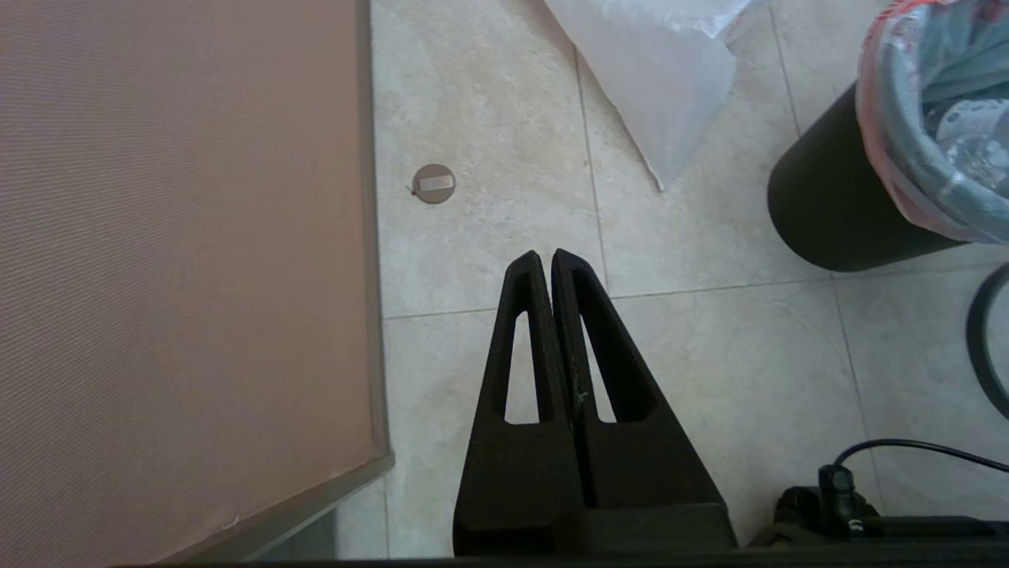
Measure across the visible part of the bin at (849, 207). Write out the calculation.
True size ≈ 19.0 cm
Edges: (800, 137), (889, 264)
Size in the image = √((889 - 800)² + (264 - 137)²) = 155 px
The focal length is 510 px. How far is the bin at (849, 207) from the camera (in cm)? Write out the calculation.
Depth = focal length × true size / size in the image = 510 × 19.0 / 155 = 62.5 cm
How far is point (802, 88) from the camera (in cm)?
76.4
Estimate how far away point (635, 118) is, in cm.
68.9
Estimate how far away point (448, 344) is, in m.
0.657
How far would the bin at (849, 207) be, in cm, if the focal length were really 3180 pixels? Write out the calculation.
Depth = focal length × true size / size in the image = 3180 × 19.0 / 155 = 389.8 cm
